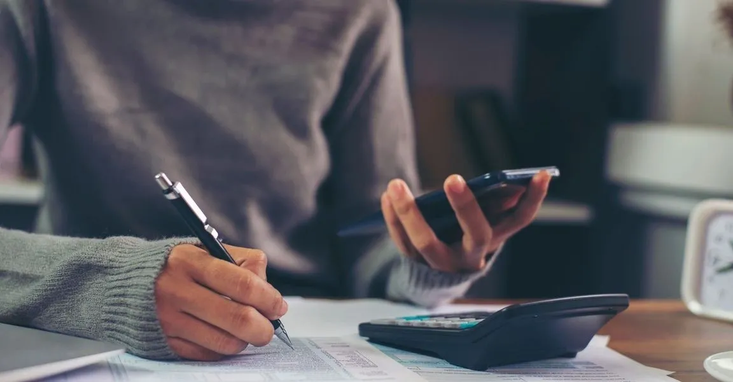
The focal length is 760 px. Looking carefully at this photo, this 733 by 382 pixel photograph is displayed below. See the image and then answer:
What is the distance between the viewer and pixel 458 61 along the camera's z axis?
5.84ft

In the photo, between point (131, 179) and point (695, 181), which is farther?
point (695, 181)

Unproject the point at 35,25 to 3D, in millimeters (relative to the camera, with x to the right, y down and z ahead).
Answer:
(-366, -183, 835)

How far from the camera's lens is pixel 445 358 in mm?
527

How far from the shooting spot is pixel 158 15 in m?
0.90

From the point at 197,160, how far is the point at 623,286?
102 cm

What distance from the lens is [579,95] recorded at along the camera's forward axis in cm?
164

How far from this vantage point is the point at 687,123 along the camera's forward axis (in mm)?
1506

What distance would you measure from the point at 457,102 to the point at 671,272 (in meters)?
0.57

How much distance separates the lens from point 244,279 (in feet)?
1.56

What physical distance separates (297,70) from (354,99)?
0.10 m

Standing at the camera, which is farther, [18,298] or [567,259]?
[567,259]

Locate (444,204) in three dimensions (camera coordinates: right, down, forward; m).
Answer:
(0.06, 0.01, 0.63)

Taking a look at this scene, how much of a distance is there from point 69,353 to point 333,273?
58cm

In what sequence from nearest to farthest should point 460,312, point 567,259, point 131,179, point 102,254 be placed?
point 102,254 → point 460,312 → point 131,179 → point 567,259

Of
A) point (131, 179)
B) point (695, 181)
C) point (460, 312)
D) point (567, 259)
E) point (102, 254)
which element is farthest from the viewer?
point (567, 259)

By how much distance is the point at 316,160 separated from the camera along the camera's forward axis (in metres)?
0.98

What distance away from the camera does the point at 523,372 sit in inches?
20.0

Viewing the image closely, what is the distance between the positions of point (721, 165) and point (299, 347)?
3.33 feet

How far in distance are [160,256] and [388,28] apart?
0.63 meters

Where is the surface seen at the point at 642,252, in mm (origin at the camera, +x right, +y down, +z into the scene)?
(561, 125, 1533)

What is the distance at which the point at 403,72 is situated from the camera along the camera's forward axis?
3.68 ft
